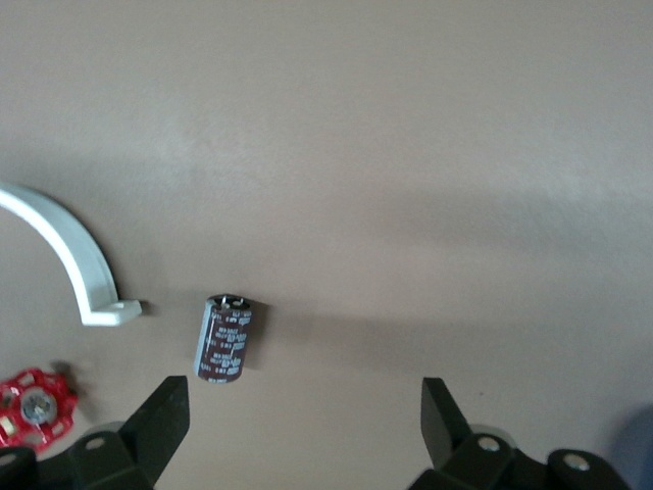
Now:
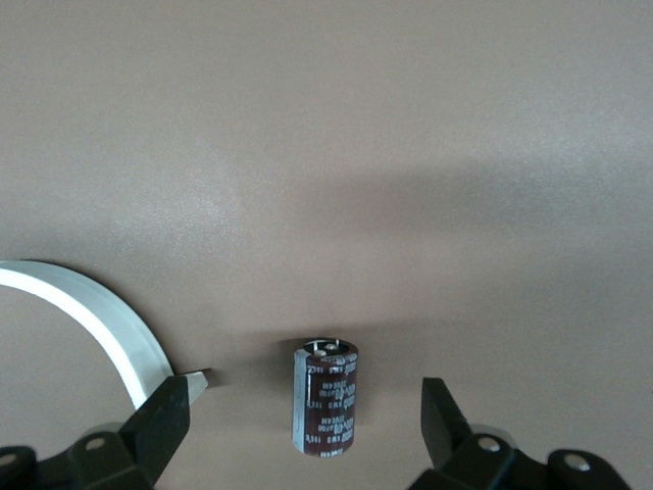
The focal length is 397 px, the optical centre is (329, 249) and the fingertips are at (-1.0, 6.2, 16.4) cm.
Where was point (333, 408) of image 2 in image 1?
[224, 347]
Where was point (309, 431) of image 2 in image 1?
[204, 360]
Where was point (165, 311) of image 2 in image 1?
[120, 249]
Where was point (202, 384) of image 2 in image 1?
[137, 310]
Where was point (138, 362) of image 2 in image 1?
[90, 284]
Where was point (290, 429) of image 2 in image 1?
[193, 357]
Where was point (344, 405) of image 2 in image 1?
[233, 347]
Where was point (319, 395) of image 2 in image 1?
[215, 336]
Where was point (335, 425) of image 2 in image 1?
[223, 360]
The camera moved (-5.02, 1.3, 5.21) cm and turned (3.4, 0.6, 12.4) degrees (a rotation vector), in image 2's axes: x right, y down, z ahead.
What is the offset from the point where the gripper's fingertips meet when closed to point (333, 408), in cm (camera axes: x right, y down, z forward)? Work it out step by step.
Same point in image 1: (224, 347)
Lens distortion: small
With the camera's turn undone = (224, 347) rotated by (-3.4, -0.6, -12.4) degrees = (244, 394)
Disparity in x = 244 - 333 = -89 px
Pixels from centre = 244 - 329 = -85 px
Depth = (focal length × move right - pixels from centre × move ahead) / disparity = (397 × (-5.02) - (-85) × 5.21) / (-89) = (-1992.94 - (-442.85)) / (-89) = -1550.09 / (-89) = 17.4 cm
Right of the camera = (x - centre x) × depth / focal length = (333 - 329) × 17.4 / 397 = 0.2 cm
Down from the camera = (y - centre y) × depth / focal length = (408 - 249) × 17.4 / 397 = 7.0 cm
From the fingertips = (right, down, depth) - fingertips = (0.2, 7.0, 17.4) - (-1.0, 6.2, 16.4) = (1.2, 0.8, 1.0) cm
Would the fingertips close on that exact spot? maybe
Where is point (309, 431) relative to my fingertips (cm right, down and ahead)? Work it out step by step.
Same point in image 1: (204, 360)
Lens distortion: small
With the camera's turn undone = (204, 360) rotated by (-3.4, -0.6, -12.4) degrees = (227, 412)
Disparity in x = 227 - 309 = -82 px
Pixels from centre = 227 - 329 = -102 px
Depth = (focal length × move right - pixels from centre × move ahead) / disparity = (397 × (-5.02) - (-102) × 5.21) / (-82) = (-1992.94 - (-531.42)) / (-82) = -1461.52 / (-82) = 17.8 cm
Right of the camera = (x - centre x) × depth / focal length = (309 - 329) × 17.8 / 397 = -0.9 cm
Down from the camera = (y - centre y) × depth / focal length = (431 - 249) × 17.8 / 397 = 8.2 cm
From the fingertips = (right, down, depth) - fingertips = (-0.9, 8.2, 17.8) - (-1.0, 6.2, 16.4) = (0.1, 2.0, 1.4) cm
Would the fingertips close on that exact spot? no
